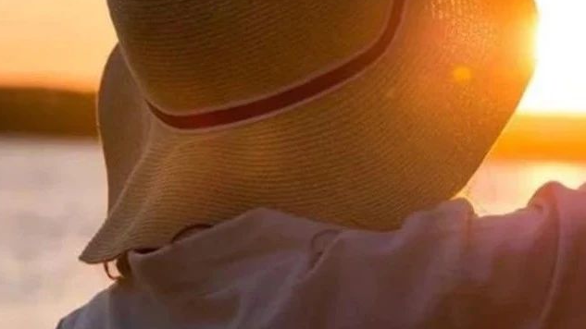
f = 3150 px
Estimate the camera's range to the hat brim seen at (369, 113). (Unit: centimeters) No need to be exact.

210 centimeters

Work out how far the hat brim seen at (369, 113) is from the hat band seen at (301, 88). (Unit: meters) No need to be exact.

0.05 meters

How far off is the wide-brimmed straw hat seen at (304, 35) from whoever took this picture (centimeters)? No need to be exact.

208 centimeters

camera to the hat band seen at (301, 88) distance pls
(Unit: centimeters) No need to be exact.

210 centimeters

